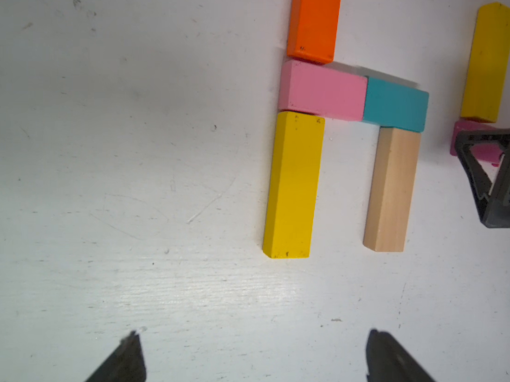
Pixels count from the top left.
Input: How far off are the gripper fingertips from the yellow leg, in mm? A rough figure will do. Digits only.
Output: 116
